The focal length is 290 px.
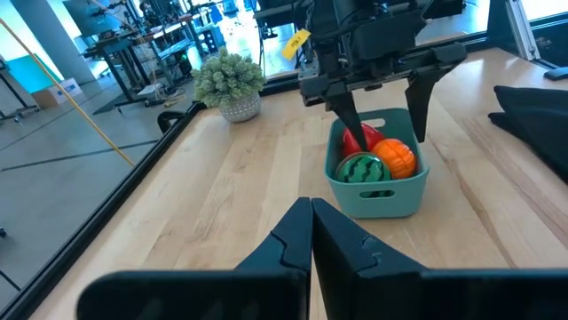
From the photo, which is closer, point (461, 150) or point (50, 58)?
point (461, 150)

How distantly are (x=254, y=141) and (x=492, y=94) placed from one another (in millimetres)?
407

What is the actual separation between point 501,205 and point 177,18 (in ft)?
15.275

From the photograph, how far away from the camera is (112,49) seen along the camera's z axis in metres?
3.557

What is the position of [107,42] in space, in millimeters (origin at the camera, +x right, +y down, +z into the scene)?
(-2188, -1478, 3488)

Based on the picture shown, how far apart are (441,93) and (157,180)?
20.78 inches

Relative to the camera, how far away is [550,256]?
233 mm

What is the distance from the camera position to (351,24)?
30.8 centimetres

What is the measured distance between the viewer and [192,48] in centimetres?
436.4

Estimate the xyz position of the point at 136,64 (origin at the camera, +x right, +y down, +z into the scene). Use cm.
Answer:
(-203.5, -133.4, 386.8)

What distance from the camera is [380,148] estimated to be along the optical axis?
1.103 ft

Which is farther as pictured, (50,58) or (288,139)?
(50,58)

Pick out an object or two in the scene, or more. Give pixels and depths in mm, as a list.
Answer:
- green striped ball (359, 169): 297 mm
- pot (240, 108): 594 mm
- orange ball (397, 158): 320 mm
- teal tupperware (377, 200): 293 mm

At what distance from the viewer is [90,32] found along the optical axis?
348.4cm

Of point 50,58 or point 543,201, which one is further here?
point 50,58

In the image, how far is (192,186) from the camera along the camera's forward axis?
0.465 m

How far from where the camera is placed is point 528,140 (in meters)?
0.338

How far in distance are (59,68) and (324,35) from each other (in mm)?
5893
